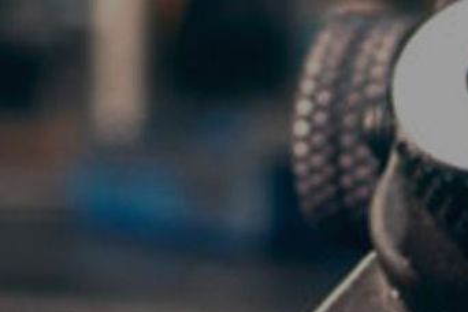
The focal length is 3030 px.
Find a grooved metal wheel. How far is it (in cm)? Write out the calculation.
Pixel: (345, 119)
Endpoints: (329, 234), (361, 13)
Span in the image = sqrt((361 - 329)**2 + (234 - 13)**2) = 223 px
True span ~ 2.0 cm
Depth = focal length * true span / span in the image = 3030 * 2.0 / 223 = 27.2 cm
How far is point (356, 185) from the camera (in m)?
0.269
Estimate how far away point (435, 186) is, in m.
0.230
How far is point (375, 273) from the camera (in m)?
0.245
